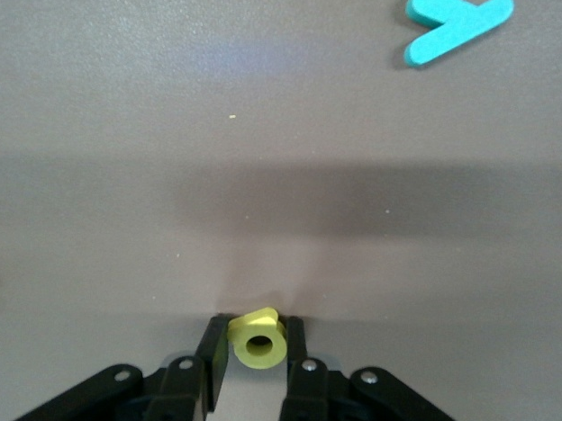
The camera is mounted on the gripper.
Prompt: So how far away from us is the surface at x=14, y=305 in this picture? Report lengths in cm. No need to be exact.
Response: 16

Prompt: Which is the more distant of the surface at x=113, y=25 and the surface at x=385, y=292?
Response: surface at x=385, y=292

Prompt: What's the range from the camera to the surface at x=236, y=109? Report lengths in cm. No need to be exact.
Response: 13

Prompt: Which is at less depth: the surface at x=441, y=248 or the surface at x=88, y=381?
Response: surface at x=88, y=381

